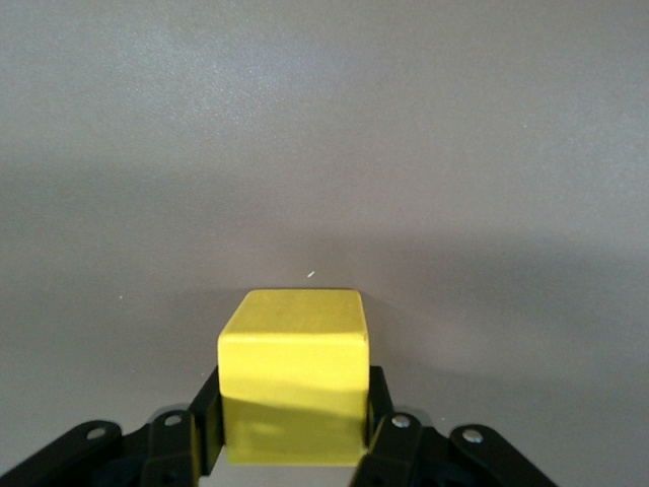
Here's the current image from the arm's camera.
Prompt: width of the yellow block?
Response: I'd say 4.9 cm.

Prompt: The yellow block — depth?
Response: I'd say 12.7 cm.

